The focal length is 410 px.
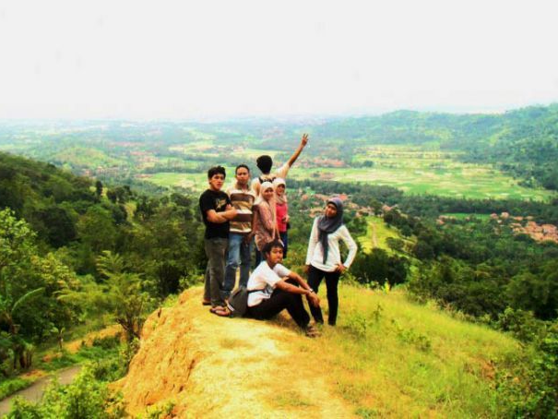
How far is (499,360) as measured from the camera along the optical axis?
686 cm

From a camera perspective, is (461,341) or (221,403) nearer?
(221,403)

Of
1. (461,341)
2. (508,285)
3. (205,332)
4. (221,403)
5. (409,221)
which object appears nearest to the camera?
(221,403)

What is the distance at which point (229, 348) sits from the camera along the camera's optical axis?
5.15 m

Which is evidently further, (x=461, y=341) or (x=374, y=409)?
(x=461, y=341)

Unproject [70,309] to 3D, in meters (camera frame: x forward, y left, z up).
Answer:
(15.87, 8.12, -3.90)

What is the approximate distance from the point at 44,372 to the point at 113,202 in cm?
4874

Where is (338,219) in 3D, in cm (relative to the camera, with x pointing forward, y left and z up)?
(607, -86, -14)

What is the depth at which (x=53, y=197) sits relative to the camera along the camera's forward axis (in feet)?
167

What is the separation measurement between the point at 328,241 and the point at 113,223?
43.7 m

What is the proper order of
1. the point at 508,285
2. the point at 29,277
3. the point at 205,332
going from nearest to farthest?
the point at 205,332 < the point at 29,277 < the point at 508,285

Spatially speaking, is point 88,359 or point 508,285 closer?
point 88,359

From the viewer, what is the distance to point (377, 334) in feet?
22.1

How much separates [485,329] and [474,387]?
187 inches

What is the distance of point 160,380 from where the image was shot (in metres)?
5.67

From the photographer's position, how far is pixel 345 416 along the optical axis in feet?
12.9

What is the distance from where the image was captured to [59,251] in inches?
1172

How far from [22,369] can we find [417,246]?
51875 mm

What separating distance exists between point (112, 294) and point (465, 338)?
9043 mm

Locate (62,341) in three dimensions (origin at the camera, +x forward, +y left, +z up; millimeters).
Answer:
(15634, 8323, -5083)

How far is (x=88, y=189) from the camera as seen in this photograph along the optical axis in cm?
5772

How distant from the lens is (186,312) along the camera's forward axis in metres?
6.50

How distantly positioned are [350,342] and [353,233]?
56340 millimetres
